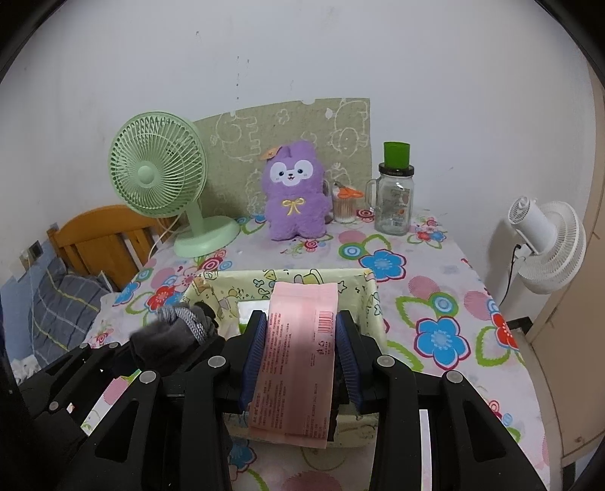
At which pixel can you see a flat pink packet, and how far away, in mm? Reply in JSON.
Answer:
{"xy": [299, 363], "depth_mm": 110}

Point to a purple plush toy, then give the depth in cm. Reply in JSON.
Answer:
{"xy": [295, 196], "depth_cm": 45.2}

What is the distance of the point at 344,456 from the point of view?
0.511ft

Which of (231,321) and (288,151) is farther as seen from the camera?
(288,151)

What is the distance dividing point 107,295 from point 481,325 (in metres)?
0.94

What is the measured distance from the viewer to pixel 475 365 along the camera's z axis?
7.97 inches

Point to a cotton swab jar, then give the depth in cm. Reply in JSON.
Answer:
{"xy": [344, 208], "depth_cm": 50.0}

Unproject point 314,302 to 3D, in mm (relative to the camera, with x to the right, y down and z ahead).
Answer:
(8, 25, 128)

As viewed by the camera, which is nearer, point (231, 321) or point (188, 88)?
point (231, 321)

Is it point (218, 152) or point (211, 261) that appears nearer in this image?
point (211, 261)

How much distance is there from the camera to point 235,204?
1.983ft

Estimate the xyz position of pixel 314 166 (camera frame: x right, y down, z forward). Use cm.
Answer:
(3.0, -19.5, 46.4)

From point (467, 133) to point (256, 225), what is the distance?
609 millimetres

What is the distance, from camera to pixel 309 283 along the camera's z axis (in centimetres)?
23.8

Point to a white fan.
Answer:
(548,249)

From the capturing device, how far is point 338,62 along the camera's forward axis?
0.38 m

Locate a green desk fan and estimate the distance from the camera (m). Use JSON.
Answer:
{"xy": [159, 178], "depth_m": 0.336}

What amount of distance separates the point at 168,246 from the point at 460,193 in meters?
0.80

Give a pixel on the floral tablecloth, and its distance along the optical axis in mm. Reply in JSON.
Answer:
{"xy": [435, 302], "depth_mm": 296}

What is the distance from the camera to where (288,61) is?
383mm

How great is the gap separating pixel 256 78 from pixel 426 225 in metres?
0.52

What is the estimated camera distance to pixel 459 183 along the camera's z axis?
0.50 metres

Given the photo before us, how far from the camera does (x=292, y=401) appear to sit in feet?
0.33
